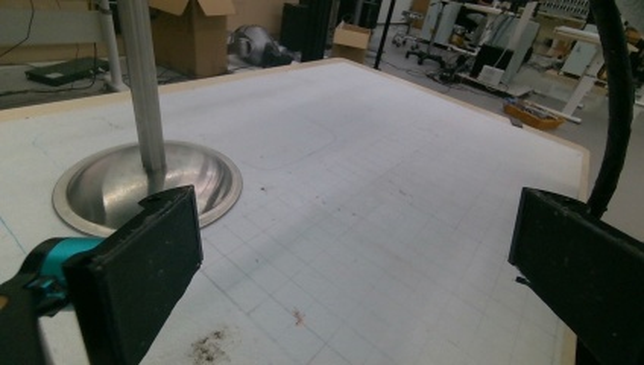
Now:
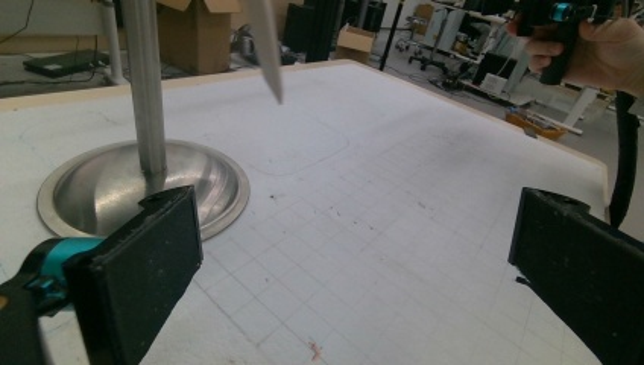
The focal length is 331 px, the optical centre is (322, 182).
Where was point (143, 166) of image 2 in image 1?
[145, 164]
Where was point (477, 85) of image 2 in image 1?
[475, 78]
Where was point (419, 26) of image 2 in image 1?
[416, 20]
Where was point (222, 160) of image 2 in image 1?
[217, 157]
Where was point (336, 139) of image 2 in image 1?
[324, 134]
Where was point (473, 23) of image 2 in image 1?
[469, 15]
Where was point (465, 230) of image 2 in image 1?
[442, 214]
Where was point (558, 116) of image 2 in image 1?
[556, 105]
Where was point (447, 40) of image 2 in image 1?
[443, 33]
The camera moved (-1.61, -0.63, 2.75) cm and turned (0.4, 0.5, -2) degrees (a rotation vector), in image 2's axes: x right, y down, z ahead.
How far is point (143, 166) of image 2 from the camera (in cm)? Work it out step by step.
In image 1: (145, 164)
Lens distortion: small
Corrected for the turn = (145, 164) rotated by (-0.4, -0.5, 2) degrees = (142, 160)
Disparity in y = 160 - 166 = -6 px, too small to triangulate
Estimated depth: about 25.2 cm
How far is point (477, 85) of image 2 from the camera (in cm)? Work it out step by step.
In image 1: (475, 78)
Lens distortion: small
Corrected for the turn = (475, 78) rotated by (-0.4, -0.5, 2) degrees = (475, 86)
Disparity in x = 475 - 477 = -2 px, too small to triangulate
Estimated depth: about 323.1 cm
